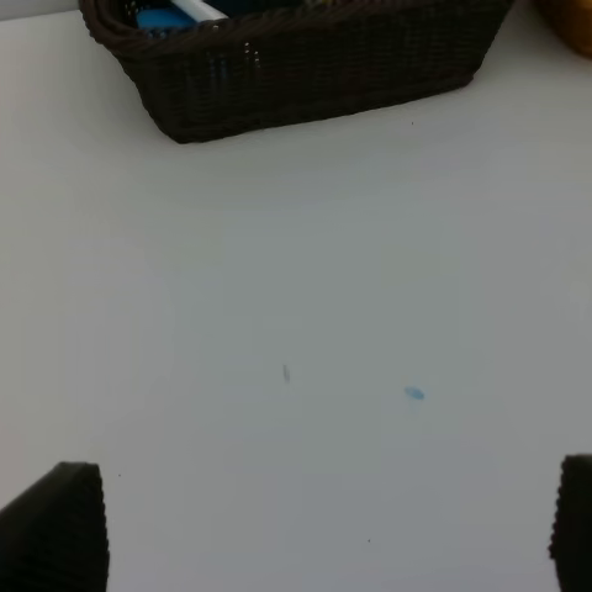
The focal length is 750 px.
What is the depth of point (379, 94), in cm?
53.1
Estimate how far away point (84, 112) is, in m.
0.542
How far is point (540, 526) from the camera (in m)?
0.365
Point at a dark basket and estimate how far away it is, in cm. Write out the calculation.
Location: (315, 75)
Edge pixels: (125, 72), (475, 72)
Size in pixels = 475 − 125 = 350 px
Real size ≈ 24.5 cm
Distance from the camera = focal length × real size / size in pixels = 750 × 24.5 / 350 = 52.5 cm
